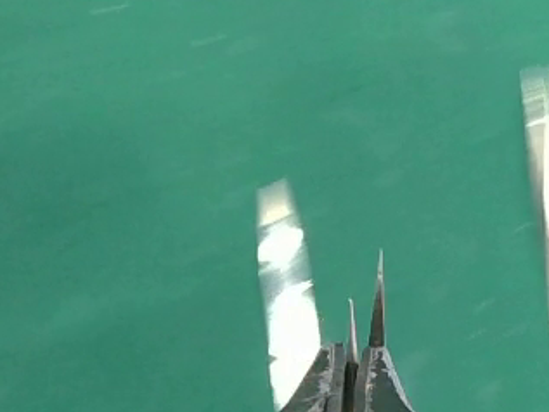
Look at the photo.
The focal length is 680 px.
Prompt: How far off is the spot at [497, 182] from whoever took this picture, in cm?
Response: 28.6

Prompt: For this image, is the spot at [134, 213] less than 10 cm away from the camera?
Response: no

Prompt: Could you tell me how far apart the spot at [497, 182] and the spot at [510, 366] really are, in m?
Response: 0.084

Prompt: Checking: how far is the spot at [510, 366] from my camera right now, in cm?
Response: 29.1

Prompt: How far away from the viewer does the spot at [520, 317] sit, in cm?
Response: 29.2

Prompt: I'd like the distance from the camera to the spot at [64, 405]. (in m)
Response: 0.245

